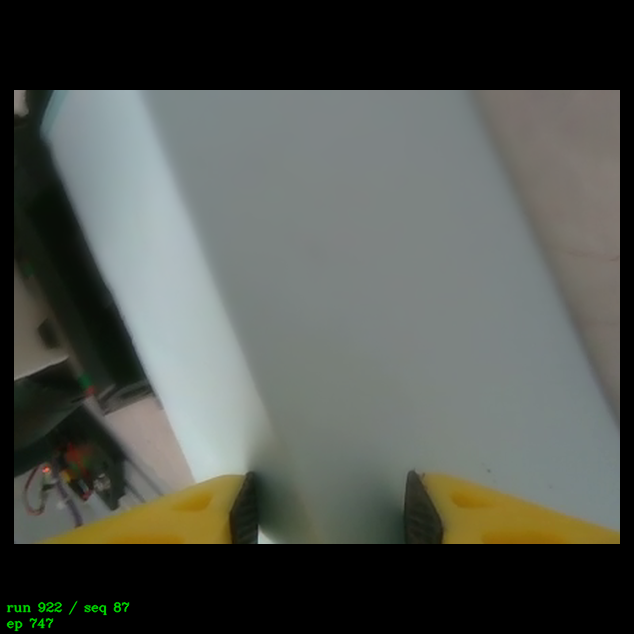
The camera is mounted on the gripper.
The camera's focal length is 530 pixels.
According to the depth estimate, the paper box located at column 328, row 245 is 9.5 cm from the camera.
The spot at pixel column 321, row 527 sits 8.3 cm from the camera.
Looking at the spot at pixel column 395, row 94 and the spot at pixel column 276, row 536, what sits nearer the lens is the spot at pixel column 276, row 536.
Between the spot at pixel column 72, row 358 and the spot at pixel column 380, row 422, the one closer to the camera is the spot at pixel column 380, row 422.
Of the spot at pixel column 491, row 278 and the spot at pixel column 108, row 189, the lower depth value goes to the spot at pixel column 108, row 189.
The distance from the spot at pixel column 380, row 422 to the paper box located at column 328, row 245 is 3.3 cm.
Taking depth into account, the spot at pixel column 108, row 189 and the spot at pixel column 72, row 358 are 5.5 cm apart.
